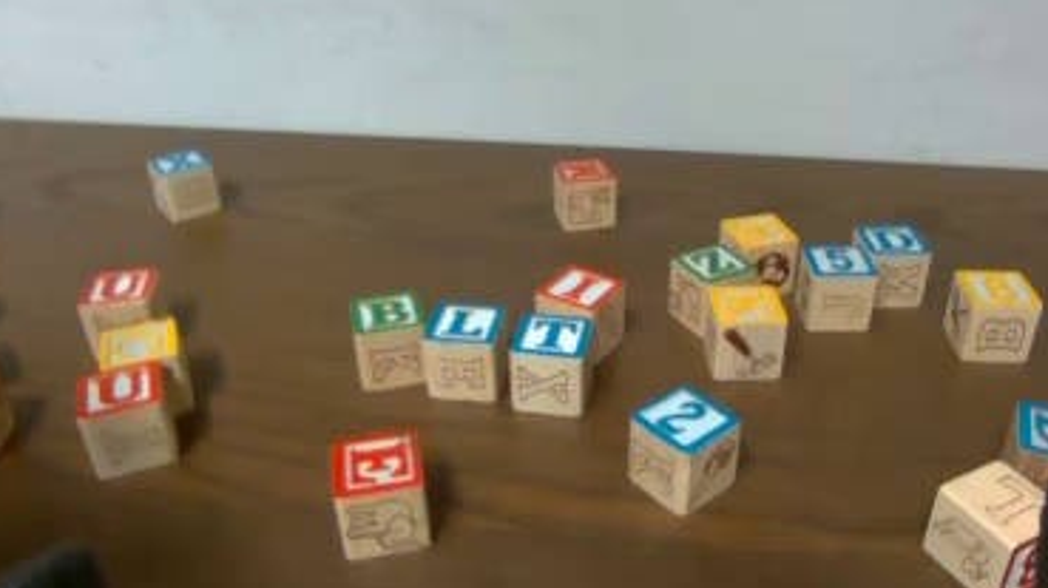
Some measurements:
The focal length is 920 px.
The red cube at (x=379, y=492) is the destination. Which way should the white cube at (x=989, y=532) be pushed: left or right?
left
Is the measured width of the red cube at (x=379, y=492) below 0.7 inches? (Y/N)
N
